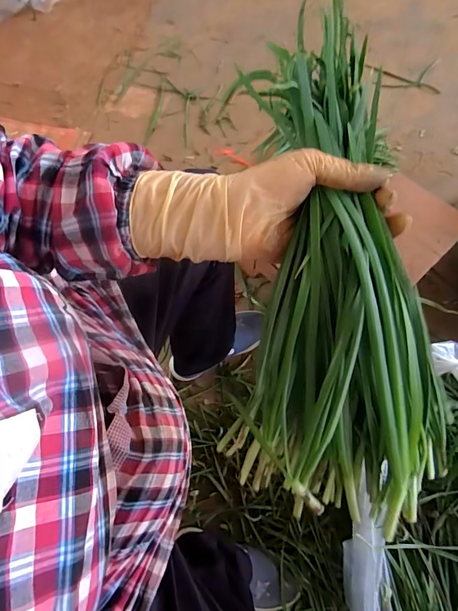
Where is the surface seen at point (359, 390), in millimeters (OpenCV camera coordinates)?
(87, 56, 253)

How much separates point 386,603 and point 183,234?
2.156 feet

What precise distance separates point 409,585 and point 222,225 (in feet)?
2.206

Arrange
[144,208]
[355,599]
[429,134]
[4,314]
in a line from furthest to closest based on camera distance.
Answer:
[429,134]
[355,599]
[144,208]
[4,314]

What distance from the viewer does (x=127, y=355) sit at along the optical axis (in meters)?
0.392

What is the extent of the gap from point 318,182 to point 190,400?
660 millimetres

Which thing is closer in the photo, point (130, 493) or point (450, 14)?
point (130, 493)

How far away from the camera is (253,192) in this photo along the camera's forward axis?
0.847ft

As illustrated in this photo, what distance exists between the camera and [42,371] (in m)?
0.219

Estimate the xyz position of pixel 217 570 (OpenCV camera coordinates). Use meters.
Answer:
(-0.018, 0.402, 0.571)

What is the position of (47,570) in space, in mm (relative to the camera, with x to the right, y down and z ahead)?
(-99, 144, 204)

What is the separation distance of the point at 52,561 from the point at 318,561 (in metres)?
0.652

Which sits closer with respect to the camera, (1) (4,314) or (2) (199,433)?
(1) (4,314)

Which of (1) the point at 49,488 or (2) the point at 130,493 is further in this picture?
(2) the point at 130,493

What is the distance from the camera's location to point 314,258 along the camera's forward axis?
252 millimetres

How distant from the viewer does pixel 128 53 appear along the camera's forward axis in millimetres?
1309

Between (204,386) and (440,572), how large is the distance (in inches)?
20.78

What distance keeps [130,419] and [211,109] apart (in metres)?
1.085

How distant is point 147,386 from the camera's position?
0.377m

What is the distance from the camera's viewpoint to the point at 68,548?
0.212m

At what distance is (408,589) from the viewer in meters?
0.599

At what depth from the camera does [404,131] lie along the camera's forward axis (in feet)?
3.758

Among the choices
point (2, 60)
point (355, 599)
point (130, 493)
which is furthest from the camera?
point (2, 60)
